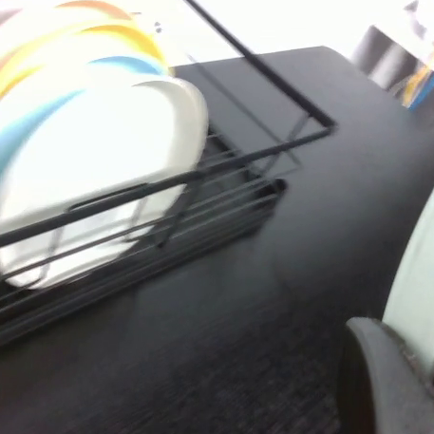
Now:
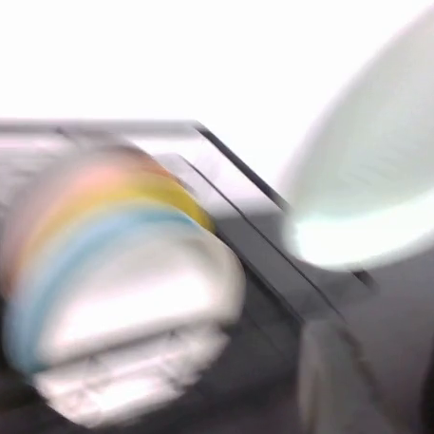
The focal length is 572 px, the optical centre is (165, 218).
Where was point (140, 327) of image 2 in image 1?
[101, 191]
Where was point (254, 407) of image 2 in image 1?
[219, 262]
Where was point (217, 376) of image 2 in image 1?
[180, 235]
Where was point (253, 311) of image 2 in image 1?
[210, 166]
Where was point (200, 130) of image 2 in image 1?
out of view
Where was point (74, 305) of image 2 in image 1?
[27, 171]
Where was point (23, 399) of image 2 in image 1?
out of view
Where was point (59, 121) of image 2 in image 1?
out of view
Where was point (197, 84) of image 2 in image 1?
out of view
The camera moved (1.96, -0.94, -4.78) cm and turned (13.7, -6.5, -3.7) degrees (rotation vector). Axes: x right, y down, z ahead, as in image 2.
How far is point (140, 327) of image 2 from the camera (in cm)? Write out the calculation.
Match in image 1: (101, 191)
Lens distortion: small
With the camera's turn undone = (101, 191) rotated by (-13.7, 6.5, 3.7) degrees = (163, 327)
Disparity in x = 163 - 140 = 23 px
Pixels from centre = 163 - 165 = -2 px
Depth = (focal length × move right - pixels from centre × move ahead) / disparity = (572 × 1.96 - (-2) × (-4.78)) / 23 = (1121.12 - 9.56) / 23 = 1111.56 / 23 = 48.3 cm
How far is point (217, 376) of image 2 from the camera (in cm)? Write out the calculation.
Match in image 1: (180, 235)
Lens distortion: small
With the camera's turn undone = (180, 235) rotated by (-13.7, 6.5, 3.7) degrees = (242, 380)
Disparity in x = 242 - 217 = 25 px
Pixels from centre = 242 - 165 = 77 px
Depth = (focal length × move right - pixels from centre × move ahead) / disparity = (572 × 1.96 - 77 × (-4.78)) / 25 = (1121.12 - (-368.06)) / 25 = 1489.18 / 25 = 59.6 cm
